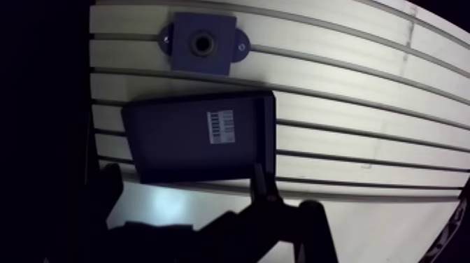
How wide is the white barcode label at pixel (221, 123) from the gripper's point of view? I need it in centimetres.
around 3.7 cm
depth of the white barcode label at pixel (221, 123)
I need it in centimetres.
around 37.9 cm
